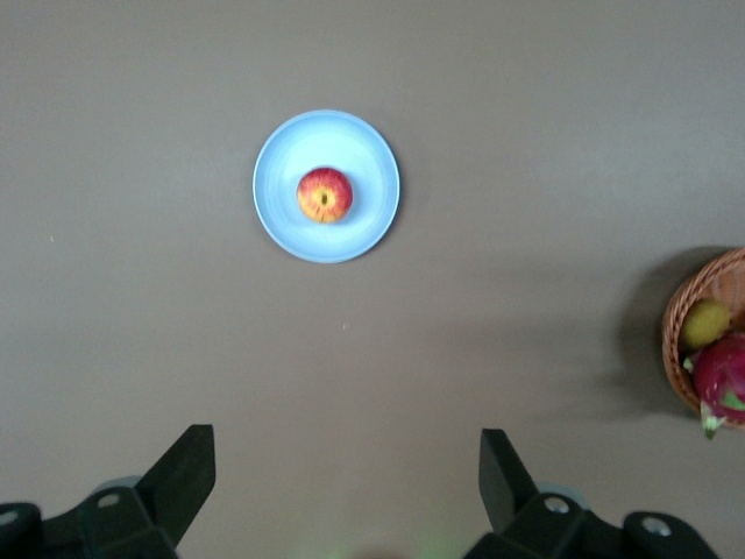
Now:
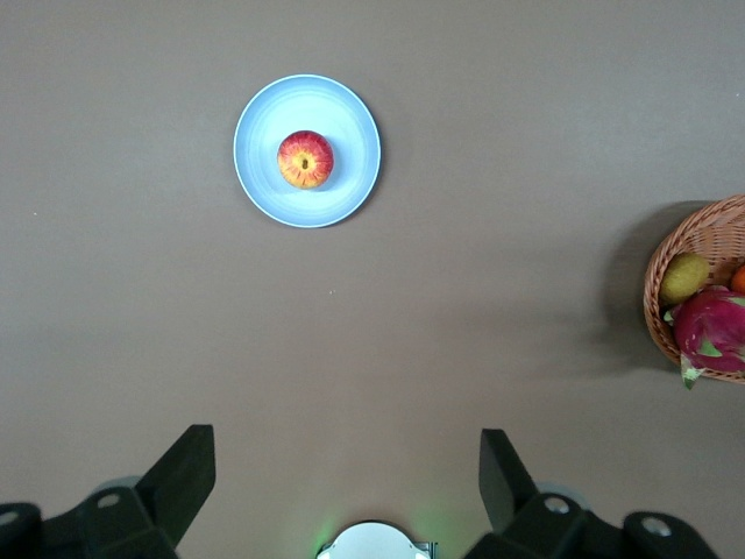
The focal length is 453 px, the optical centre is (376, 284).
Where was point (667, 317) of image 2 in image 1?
[686, 364]
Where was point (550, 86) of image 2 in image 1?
[569, 129]
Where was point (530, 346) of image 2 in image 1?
[544, 387]
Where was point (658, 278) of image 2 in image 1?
[677, 324]
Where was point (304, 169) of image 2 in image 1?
[323, 205]
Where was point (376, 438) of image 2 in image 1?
[385, 476]
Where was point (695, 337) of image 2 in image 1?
[717, 386]
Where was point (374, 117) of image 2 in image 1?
[394, 154]
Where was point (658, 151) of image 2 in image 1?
[677, 196]
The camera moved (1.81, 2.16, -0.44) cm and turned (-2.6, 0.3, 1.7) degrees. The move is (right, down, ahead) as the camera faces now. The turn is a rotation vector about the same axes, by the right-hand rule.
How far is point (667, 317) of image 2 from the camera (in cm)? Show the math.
In image 1: (686, 364)
Lens distortion: small
With the camera's turn undone = (686, 364) rotated by (2.6, -0.3, -1.7) degrees = (682, 334)
Disparity in y = 334 − 317 = 17 px
Pixels from centre = 334 − 284 = 50 px
Depth = (focal length × move down − pixels from centre × move ahead) / disparity = (453 × 2.16 − 50 × (-0.44)) / 17 = (978.48 − (-22)) / 17 = 1000.48 / 17 = 58.9 cm
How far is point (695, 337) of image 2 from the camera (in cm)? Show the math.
In image 1: (717, 386)
Lens distortion: small
With the camera's turn undone = (717, 386) rotated by (2.6, -0.3, -1.7) degrees = (713, 354)
Disparity in x = 713 − 695 = 18 px
Pixels from centre = 713 − 376 = 337 px
Depth = (focal length × move right − pixels from centre × move ahead) / disparity = (453 × 1.81 − 337 × (-0.44)) / 18 = (819.93 − (-148.28)) / 18 = 968.21 / 18 = 53.8 cm
